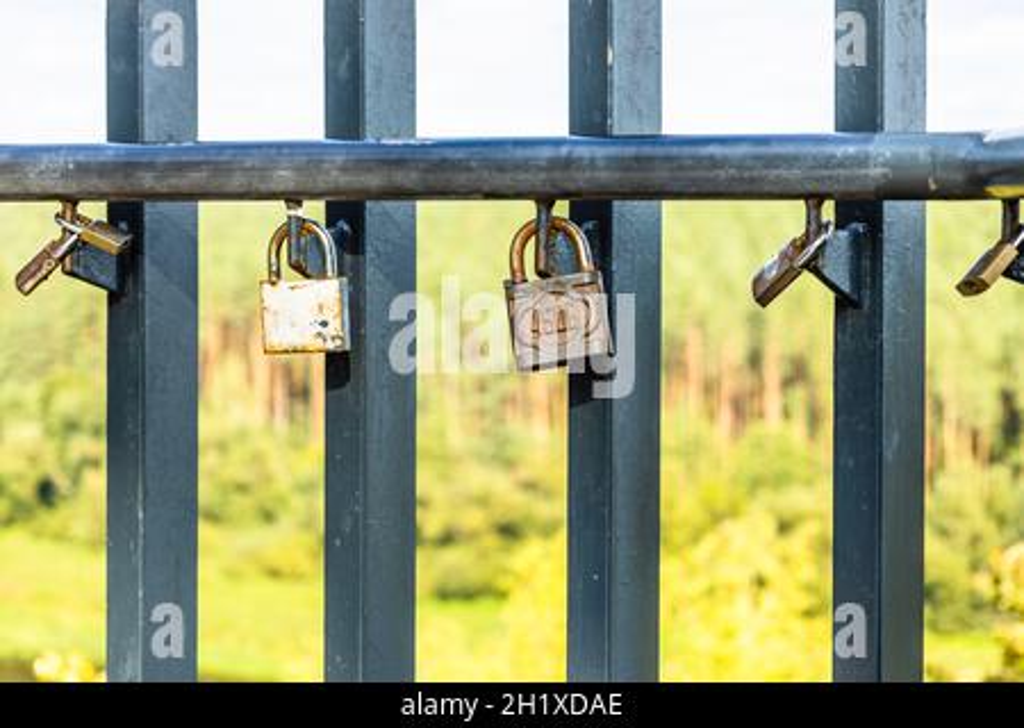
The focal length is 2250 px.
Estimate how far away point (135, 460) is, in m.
1.308
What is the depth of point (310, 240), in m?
1.277
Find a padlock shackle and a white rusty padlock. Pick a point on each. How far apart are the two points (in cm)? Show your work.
Padlock shackle: at (531, 235), depth ≈ 125.3 cm
White rusty padlock: at (303, 301), depth ≈ 124.5 cm
Difference across the image ≈ 13.1 cm
Depth difference = 125.3 - 124.5 = 0.8 cm
Distance = sqrt(difference across the image^2 + depth difference^2) = sqrt(13.1^2 + 0.8^2) = 13.1 cm
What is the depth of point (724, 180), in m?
1.210
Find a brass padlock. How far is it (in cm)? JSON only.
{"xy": [556, 305], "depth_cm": 121.9}
